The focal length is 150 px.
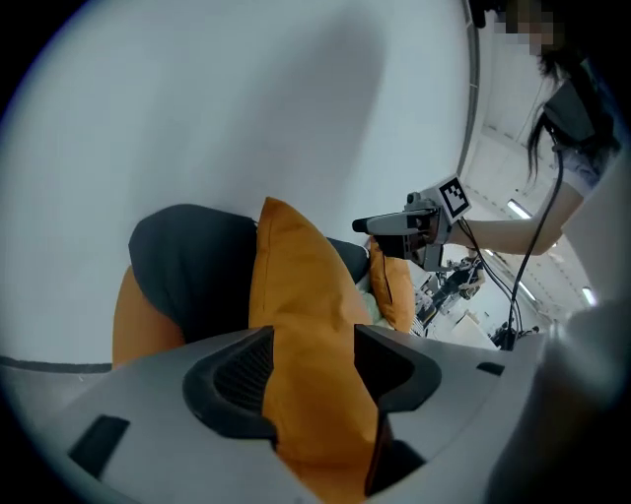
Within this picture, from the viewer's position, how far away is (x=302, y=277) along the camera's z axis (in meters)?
0.195

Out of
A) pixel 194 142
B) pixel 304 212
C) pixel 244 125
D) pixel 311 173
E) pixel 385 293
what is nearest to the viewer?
pixel 194 142

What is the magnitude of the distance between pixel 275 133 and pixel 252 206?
0.145m

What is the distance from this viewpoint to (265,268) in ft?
0.665

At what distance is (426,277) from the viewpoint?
153.7cm

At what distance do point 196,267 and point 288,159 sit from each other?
0.836 ft

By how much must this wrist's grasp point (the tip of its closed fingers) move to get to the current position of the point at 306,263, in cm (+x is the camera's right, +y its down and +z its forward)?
(-2.0, -3.9, 9.4)

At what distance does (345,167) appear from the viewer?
0.375m

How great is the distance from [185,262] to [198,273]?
0.025 metres

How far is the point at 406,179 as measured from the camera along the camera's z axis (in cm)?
68.4

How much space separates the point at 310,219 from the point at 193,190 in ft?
0.936

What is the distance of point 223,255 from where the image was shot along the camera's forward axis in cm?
22.1

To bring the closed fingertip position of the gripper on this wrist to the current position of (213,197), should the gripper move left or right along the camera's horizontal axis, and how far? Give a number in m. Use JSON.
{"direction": "left", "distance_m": 0.183}

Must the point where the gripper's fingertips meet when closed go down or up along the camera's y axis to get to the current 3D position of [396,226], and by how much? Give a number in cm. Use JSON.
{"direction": "up", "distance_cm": 9.2}

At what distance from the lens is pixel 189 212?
0.192 m

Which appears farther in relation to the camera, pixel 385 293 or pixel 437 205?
pixel 385 293

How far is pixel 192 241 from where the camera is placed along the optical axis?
18.9 centimetres

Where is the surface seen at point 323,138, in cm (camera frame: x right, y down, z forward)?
(2.0, -25.4, 28.1)

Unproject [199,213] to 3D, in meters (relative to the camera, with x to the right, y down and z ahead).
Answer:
(-0.186, -0.065, 0.203)

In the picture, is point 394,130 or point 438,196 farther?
point 394,130

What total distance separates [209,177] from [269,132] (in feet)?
0.421

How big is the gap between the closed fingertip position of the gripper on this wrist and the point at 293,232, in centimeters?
14.8

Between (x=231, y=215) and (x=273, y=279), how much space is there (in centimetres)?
14.7

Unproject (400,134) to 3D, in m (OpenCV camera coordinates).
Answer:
(0.325, -0.450, 0.429)

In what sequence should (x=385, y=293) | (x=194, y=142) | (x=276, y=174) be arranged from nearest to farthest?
(x=194, y=142) < (x=276, y=174) < (x=385, y=293)

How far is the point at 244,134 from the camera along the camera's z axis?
0.625 ft

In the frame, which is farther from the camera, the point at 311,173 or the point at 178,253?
the point at 311,173
